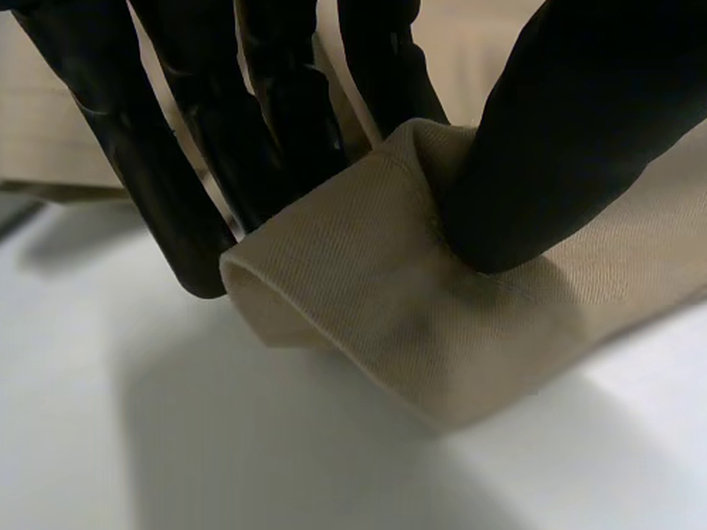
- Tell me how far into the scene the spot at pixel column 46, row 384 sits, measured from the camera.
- 29.8cm
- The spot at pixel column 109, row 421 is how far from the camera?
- 28.0cm
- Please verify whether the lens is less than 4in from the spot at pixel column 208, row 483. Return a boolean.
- False
